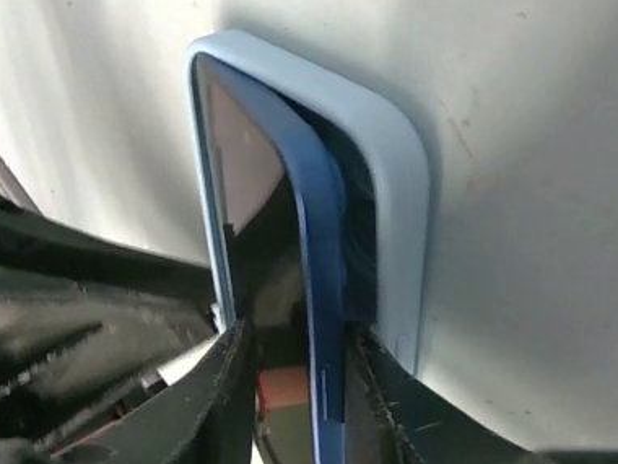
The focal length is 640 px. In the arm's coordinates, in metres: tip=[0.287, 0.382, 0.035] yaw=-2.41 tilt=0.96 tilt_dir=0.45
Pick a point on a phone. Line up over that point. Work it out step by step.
Phone: at (274, 189)
Going straight down, the gripper lands at: (299, 331)
Gap right in the image ≈ -0.007 m
Gap up in the image ≈ 0.036 m
Image right, in the arm's axes = (cos(yaw), sin(yaw)) = (cos(-2.41), sin(-2.41)) = (-0.744, -0.668)
Image up, in the arm's axes = (-sin(yaw), cos(yaw)) = (0.668, -0.744)
Move = gap right * image right + gap up * image up = -0.007 * (-0.744, -0.668) + 0.036 * (0.668, -0.744) = (0.029, -0.022) m
Goal = tip + move = (0.287, 0.382) + (0.029, -0.022) = (0.316, 0.360) m
Length of the move = sqrt(0.029^2 + (-0.022)^2) = 0.036 m
Lined up to begin with (within 0.02 m)? 0.036 >= 0.02, so no
